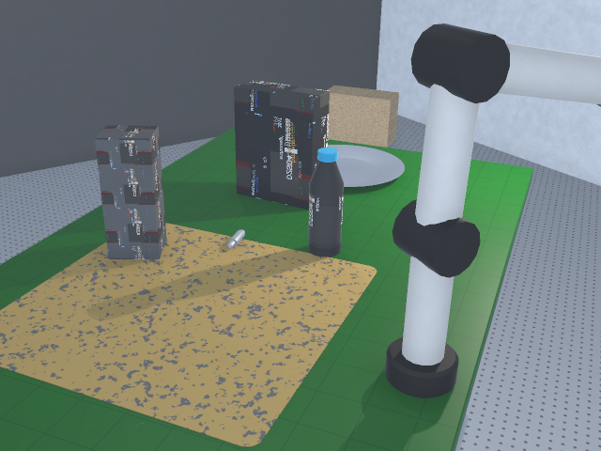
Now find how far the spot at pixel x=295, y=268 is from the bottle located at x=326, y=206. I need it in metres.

0.104 m

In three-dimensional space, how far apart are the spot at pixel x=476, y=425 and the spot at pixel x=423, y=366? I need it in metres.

1.338 m

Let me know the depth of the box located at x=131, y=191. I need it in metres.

1.012 m

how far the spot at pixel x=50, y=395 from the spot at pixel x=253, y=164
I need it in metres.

0.607 m

